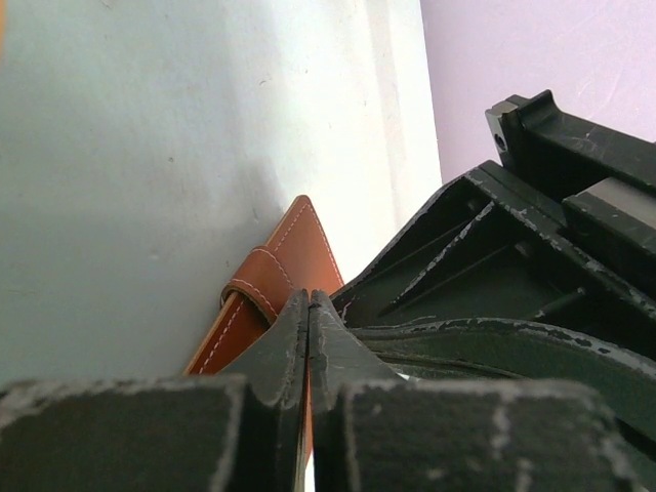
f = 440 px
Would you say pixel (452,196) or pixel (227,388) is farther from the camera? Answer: Between pixel (452,196) and pixel (227,388), the object deeper in the scene is pixel (452,196).
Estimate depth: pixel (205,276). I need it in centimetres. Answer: The depth of pixel (205,276) is 14.1 cm.
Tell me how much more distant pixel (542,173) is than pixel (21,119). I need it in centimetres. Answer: Measured from the camera, pixel (542,173) sits behind pixel (21,119) by 4.3 cm.
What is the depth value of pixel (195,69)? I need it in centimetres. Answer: The depth of pixel (195,69) is 14.3 cm.
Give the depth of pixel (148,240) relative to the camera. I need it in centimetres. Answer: The distance between the lens and pixel (148,240) is 11.9 cm.
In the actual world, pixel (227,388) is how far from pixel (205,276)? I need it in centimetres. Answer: Between pixel (227,388) and pixel (205,276), the distance is 11.2 cm.
